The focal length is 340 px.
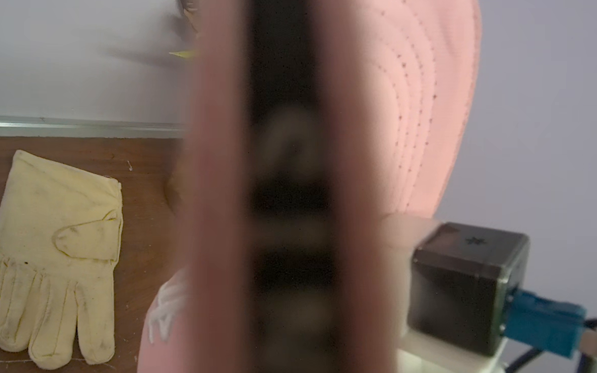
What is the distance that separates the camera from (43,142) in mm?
410

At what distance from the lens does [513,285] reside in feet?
0.381

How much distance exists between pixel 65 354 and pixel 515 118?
0.618m

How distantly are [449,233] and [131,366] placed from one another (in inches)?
12.99

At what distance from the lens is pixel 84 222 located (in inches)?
14.31

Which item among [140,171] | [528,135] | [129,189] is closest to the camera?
[129,189]

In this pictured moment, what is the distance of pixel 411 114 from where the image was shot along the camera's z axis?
0.115 meters

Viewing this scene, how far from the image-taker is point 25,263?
29.1cm

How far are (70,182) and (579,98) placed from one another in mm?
644

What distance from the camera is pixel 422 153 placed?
0.127 meters

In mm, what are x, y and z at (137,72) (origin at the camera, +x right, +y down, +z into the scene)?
(-240, -158, 490)

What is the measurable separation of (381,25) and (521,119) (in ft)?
1.761

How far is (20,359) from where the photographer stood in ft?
0.819

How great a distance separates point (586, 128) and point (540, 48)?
4.31 inches

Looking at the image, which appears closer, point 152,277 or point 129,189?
point 152,277

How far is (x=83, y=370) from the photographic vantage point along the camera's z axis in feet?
0.920

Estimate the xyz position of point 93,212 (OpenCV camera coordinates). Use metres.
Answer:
(-0.253, 0.029, 0.381)

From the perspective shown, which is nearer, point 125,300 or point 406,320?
point 406,320

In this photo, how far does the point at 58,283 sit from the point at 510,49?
0.630 m

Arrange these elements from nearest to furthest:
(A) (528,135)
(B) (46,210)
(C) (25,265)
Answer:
1. (C) (25,265)
2. (B) (46,210)
3. (A) (528,135)

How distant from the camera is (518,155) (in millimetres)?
553

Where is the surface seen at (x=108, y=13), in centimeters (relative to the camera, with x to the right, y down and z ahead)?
(-23.5, -19.9, 40.5)

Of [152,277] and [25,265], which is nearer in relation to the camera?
[25,265]
